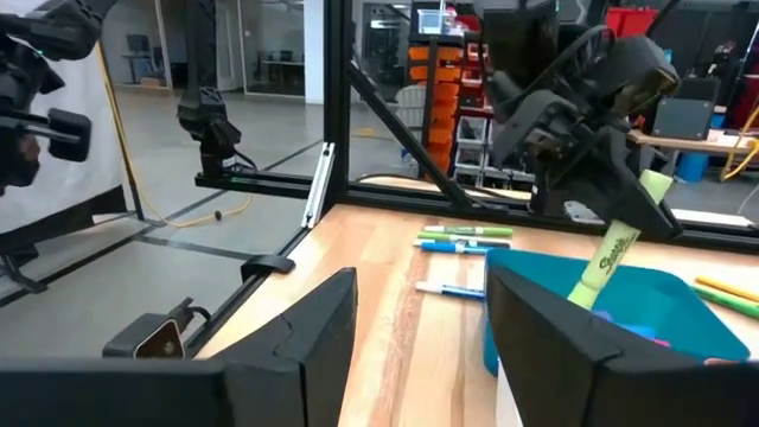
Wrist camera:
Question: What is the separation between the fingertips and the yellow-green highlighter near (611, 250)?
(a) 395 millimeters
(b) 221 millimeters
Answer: (b) 221 millimeters

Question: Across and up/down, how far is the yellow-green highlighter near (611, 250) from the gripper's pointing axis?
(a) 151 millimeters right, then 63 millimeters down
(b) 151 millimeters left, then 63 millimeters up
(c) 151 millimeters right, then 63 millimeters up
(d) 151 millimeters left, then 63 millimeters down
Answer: (a) 151 millimeters right, then 63 millimeters down

